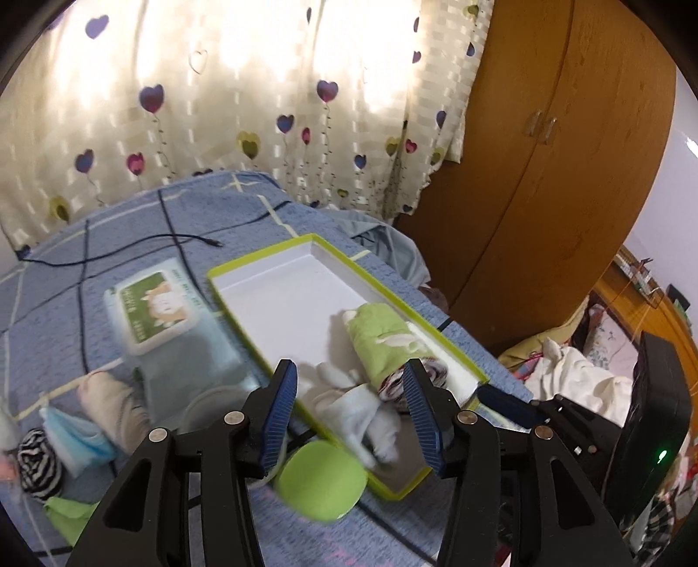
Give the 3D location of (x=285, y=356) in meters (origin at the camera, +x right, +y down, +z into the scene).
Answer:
(-0.060, 0.056, 0.247)

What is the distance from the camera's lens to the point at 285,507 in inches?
6.00

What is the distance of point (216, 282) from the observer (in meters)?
0.273

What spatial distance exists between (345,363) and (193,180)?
459 mm

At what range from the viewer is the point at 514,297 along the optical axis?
2.716 ft

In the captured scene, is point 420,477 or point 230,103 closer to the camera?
point 420,477

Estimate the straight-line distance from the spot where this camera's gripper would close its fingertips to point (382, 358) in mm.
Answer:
72

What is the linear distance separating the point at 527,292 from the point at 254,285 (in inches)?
34.37

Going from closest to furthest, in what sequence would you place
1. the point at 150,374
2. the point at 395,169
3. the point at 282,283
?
the point at 150,374
the point at 282,283
the point at 395,169

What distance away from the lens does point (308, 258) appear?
35.6 cm

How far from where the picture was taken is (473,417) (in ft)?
0.243

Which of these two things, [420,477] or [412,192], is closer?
[420,477]

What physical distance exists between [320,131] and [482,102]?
559mm

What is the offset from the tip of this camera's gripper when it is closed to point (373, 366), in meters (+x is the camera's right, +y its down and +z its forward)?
(0.019, 0.018, 0.066)

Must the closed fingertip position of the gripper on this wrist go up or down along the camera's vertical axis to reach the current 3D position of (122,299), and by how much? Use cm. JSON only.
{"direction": "up", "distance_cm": 3.2}

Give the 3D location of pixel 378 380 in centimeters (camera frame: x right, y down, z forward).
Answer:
(2.2, 6.0, 18.6)

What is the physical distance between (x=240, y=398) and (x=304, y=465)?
0.058 meters

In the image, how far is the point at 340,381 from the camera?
0.196m

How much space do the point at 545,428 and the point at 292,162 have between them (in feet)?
2.290

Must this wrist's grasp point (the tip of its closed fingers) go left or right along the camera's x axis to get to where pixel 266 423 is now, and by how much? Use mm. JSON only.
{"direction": "left", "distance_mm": 26}

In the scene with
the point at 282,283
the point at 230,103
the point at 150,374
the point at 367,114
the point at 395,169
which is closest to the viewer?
the point at 150,374

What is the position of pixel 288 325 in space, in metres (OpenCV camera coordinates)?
(-0.062, 0.029, 0.273)

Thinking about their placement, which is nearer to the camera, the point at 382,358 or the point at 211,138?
the point at 382,358

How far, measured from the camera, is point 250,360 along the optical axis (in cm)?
23.4

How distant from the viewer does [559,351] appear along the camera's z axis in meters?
0.671

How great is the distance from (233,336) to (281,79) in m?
0.524

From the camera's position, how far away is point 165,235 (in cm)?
32.1
